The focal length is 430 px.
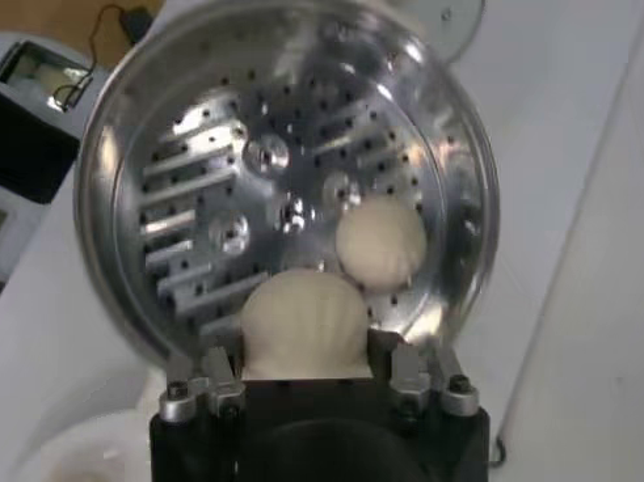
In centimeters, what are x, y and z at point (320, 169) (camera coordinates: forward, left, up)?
(37.6, 0.2, 6.1)

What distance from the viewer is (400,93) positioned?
0.369 m

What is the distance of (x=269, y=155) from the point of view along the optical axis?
0.371m

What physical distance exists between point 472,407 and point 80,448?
17.24 inches

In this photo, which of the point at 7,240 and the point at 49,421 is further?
the point at 7,240

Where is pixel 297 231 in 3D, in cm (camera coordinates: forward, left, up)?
(36.7, 2.2, 0.8)

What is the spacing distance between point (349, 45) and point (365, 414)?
305mm

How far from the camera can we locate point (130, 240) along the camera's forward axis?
339 millimetres

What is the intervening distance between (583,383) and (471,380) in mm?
151

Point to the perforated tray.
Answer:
[227,198]

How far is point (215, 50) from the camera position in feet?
1.133

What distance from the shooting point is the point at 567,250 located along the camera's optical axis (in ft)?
1.923

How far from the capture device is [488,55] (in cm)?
60.2

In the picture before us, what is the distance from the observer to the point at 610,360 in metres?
0.576

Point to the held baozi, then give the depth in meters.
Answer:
(304, 322), 0.226 meters

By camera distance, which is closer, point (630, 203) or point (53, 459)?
point (53, 459)

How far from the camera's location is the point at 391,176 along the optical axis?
0.381m

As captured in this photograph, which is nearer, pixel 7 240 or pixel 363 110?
pixel 363 110

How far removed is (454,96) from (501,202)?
0.287 meters
